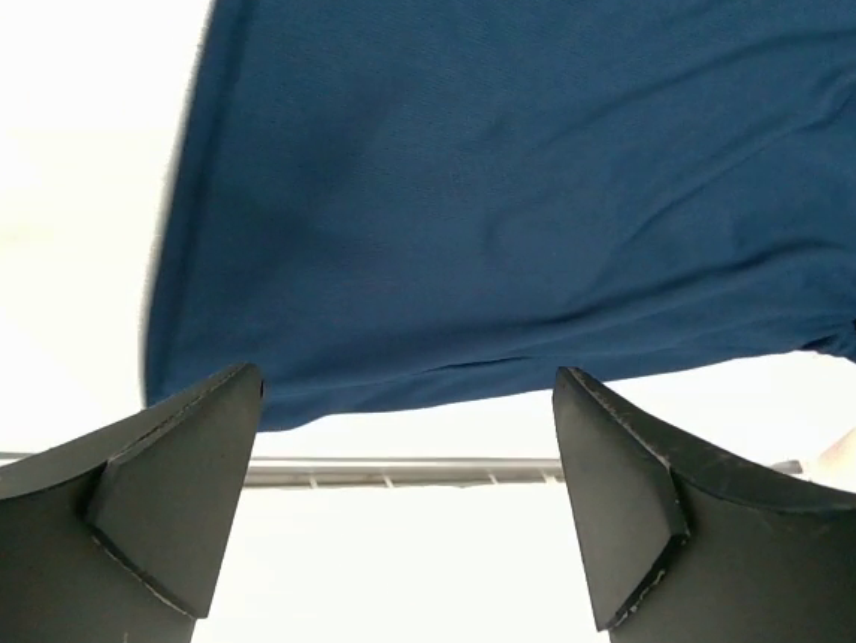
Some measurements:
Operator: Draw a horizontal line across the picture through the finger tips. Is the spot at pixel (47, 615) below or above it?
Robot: Below.
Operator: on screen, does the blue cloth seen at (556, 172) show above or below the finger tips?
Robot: Above.
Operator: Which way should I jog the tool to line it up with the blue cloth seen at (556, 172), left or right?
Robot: Right.
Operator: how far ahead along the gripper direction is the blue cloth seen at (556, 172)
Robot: 12.1 centimetres.
